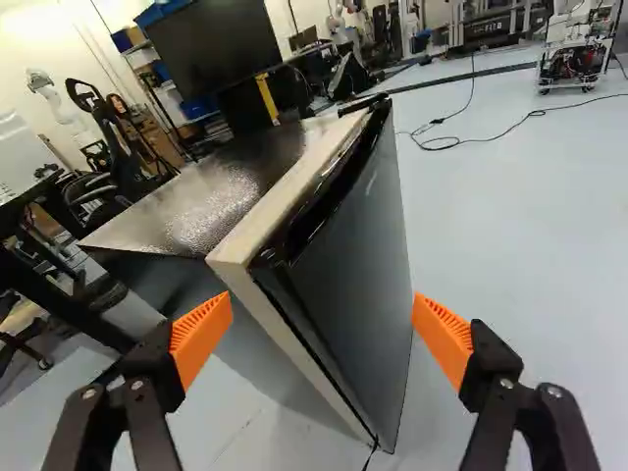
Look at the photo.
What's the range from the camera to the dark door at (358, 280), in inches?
About 13.2 inches.
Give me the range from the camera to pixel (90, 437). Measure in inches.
I'd say 3.3 inches.
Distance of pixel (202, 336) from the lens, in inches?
Roughly 5.5 inches.
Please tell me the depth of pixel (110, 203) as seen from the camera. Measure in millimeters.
The camera is 1429 millimeters from pixel (110, 203).
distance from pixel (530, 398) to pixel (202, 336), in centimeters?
approx 17.0 centimeters
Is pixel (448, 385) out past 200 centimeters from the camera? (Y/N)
N
